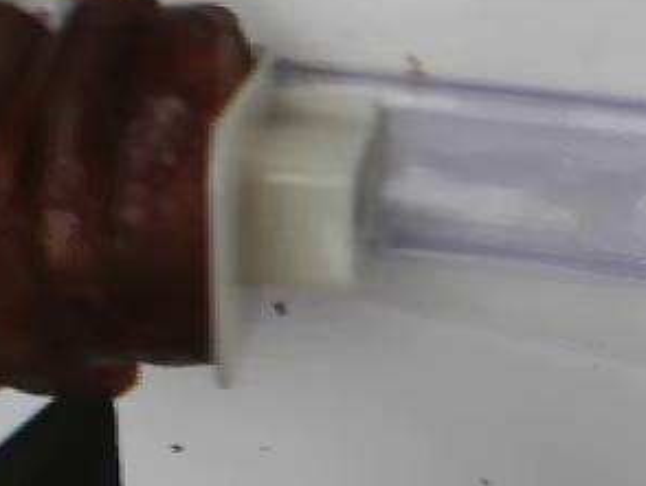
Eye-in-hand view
Next, the distance between the spot at [605, 460] and the spot at [414, 47]. Give it in m. Number only. -> 0.090
Tell me how far into the scene the spot at [576, 141] sits, measured from the camera. Give it in m. Number only. -> 0.189
Quick one: depth of the spot at [530, 269]? Give it in m. Number only. -> 0.200
How far do you reckon the spot at [576, 141] is from the spot at [453, 278]? Give it in m. Number only. -> 0.035
I'm checking: the spot at [453, 122] further than 0.078 m from the camera? -> yep
Taking depth into account, what's the distance between the spot at [157, 42] and the spot at [453, 122]? Give it in m. Number only. -> 0.061
What is the depth value of the spot at [453, 278]? Give it in m. Number only. -> 0.203
